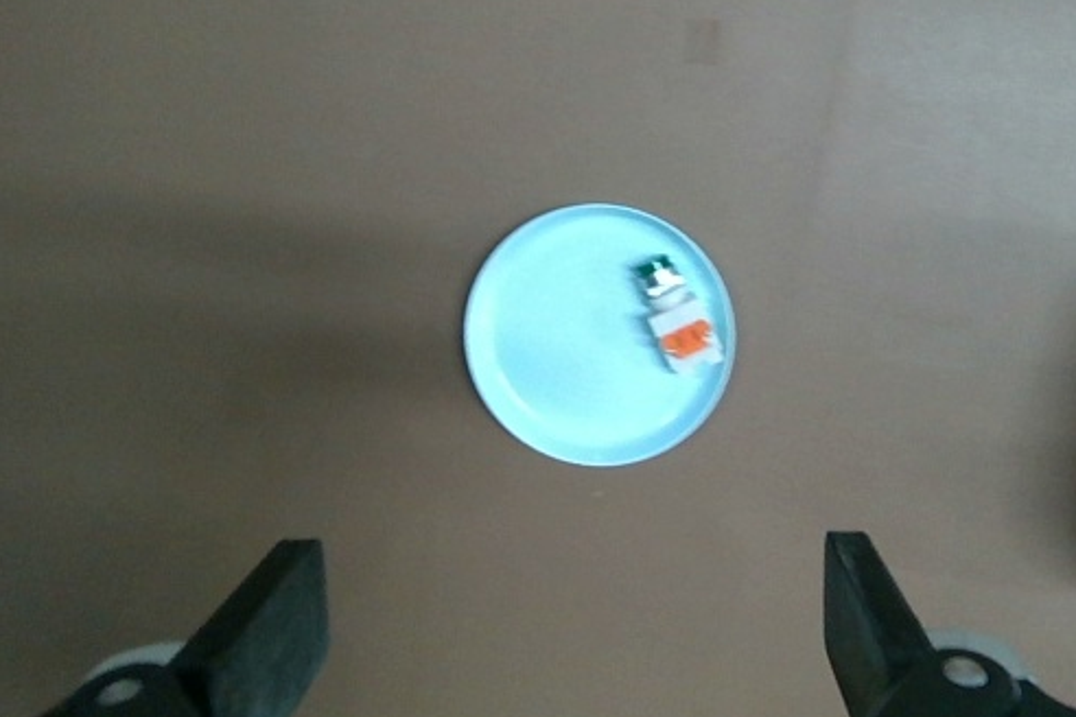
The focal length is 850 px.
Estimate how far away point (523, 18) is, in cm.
57.7
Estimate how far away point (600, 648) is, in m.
0.625
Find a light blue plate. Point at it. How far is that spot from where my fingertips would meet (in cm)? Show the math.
Where the fingertips would meet: pixel (580, 554), depth ≈ 16.4 cm
Light blue plate: pixel (569, 372), depth ≈ 60.1 cm
Ahead = object depth - fingertip depth = 60.1 - 16.4 = 43.7 cm
Right of the fingertips ≈ -3.5 cm
Down from the fingertips ≈ 3.6 cm
Distance = √(ahead² + right² + down²) = √(43.7² + (-3.5)² + 3.6²) = 44.0 cm
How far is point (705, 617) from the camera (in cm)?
61.9
